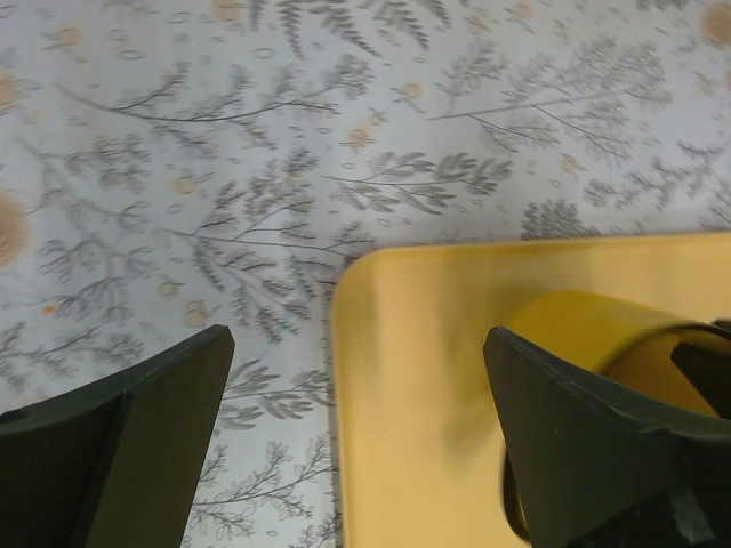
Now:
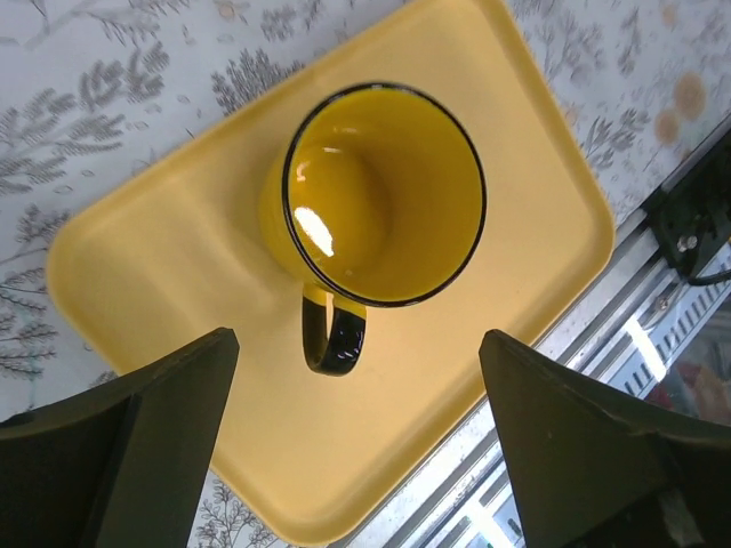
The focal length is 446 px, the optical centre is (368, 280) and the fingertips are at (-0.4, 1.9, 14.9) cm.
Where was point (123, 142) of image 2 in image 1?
[443, 213]
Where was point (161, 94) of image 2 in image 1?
[489, 196]
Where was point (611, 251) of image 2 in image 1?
out of view
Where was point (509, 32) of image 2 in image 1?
out of view
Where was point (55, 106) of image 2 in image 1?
[417, 165]
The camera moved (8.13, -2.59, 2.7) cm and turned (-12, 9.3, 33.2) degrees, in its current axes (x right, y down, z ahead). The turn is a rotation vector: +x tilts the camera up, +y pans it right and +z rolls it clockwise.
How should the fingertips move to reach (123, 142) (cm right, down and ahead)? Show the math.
Same point in image 1: (443, 213)
Lens distortion: small
With the camera's turn undone = (443, 213) rotated by (12, -9.3, -33.2) degrees = (297, 107)
Shift in x = 297 − 123 = 174 px
Pixels from centre = 297 − 368 = -71 px
Depth = (focal length × move right − pixels from centre × move ahead) ÷ shift = (446 × 8.13 − (-71) × 2.7) ÷ 174 = (3625.98 − (-191.7)) ÷ 174 = 3817.68 ÷ 174 = 21.9 cm
Right of the camera = (x − centre x) × depth ÷ focal length = (123 − 368) × 21.9 ÷ 446 = -12.0 cm
Down from the camera = (y − centre y) × depth ÷ focal length = (142 − 280) × 21.9 ÷ 446 = -6.8 cm
From the fingertips = (right, down, depth) − fingertips = (-12.0, -6.8, 21.9) − (-0.4, 1.9, 14.9) = (-11.6, -8.7, 7.0) cm
Between the fingers? no
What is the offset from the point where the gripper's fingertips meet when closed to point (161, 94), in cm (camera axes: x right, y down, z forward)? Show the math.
Same point in image 1: (489, 196)
Lens distortion: small
With the camera's turn undone = (489, 196) rotated by (12, -9.3, -33.2) degrees = (328, 65)
Shift in x = 328 − 161 = 167 px
Pixels from centre = 328 − 368 = -40 px
Depth = (focal length × move right − pixels from centre × move ahead) ÷ shift = (446 × 8.13 − (-40) × 2.7) ÷ 167 = (3625.98 − (-108)) ÷ 167 = 3733.98 ÷ 167 = 22.4 cm
Right of the camera ≈ -10.5 cm
Down from the camera ≈ -9.5 cm
From the fingertips = (right, down, depth) − fingertips = (-10.5, -9.5, 22.4) − (-0.4, 1.9, 14.9) = (-10.1, -11.4, 7.5) cm
Between the fingers? no
